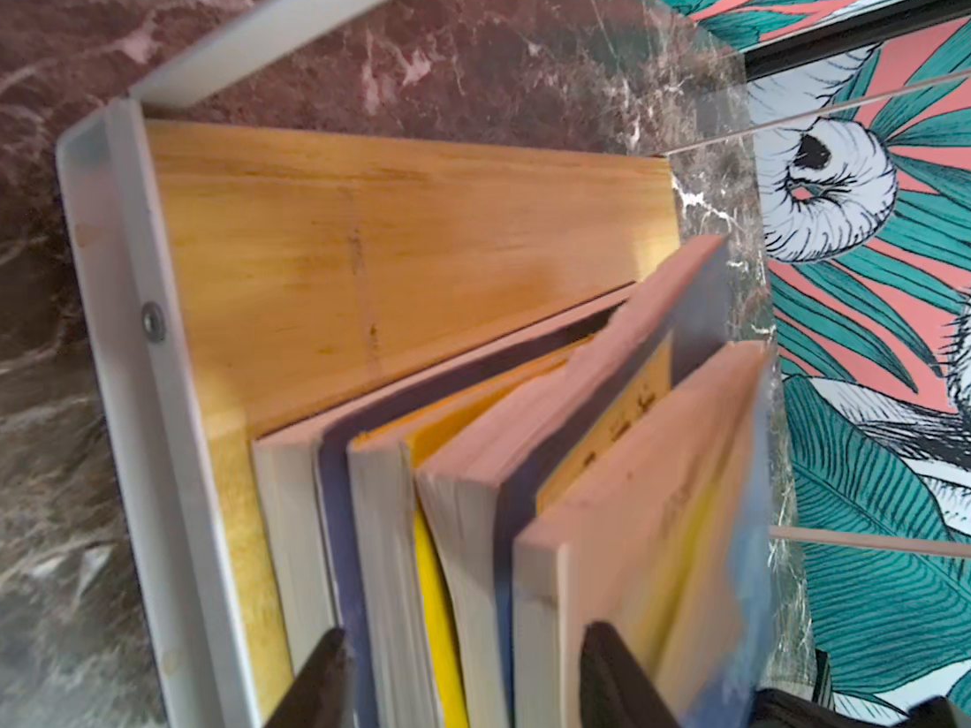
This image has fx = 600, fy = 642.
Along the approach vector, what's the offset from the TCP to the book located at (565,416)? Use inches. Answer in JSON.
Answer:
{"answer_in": 1.5}
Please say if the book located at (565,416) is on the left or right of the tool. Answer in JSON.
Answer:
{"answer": "right"}
